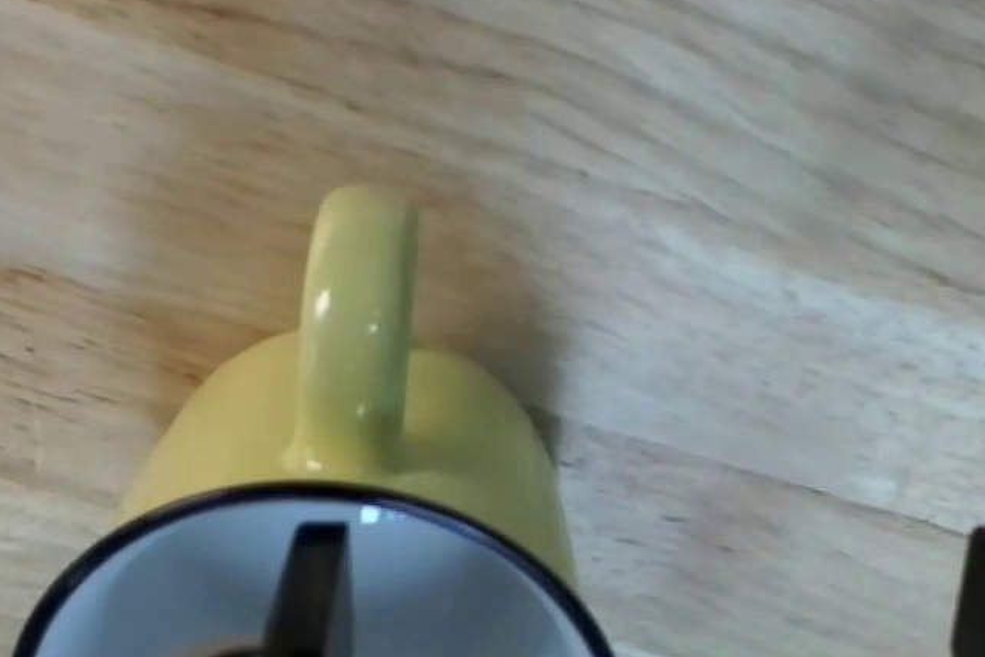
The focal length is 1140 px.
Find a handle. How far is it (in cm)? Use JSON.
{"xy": [356, 309], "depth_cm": 16.3}
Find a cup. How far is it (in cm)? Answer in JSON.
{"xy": [350, 428], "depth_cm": 16.4}
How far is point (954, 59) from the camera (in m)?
0.214
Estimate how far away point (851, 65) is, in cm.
21.4
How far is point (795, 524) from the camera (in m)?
0.256
